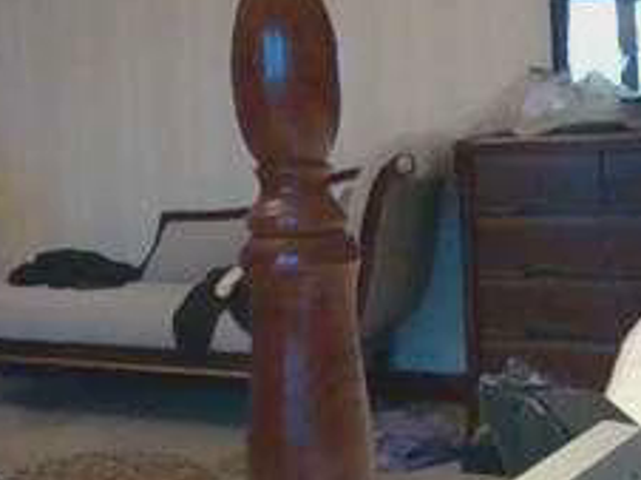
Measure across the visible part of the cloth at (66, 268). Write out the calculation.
Actual size: about 47.5 cm
Edge pixels: (15, 268), (137, 268)
Size in the image = 137 - 15 = 122 px
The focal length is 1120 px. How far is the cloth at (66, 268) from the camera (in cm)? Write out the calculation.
Distance = focal length * actual size / size in the image = 1120 * 47.5 / 122 = 436.1 cm
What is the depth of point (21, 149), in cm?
454.7
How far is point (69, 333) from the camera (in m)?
3.588
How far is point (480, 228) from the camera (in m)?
3.272
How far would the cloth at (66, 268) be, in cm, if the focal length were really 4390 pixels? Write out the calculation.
Distance = focal length * actual size / size in the image = 4390 * 47.5 / 122 = 1709.2 cm
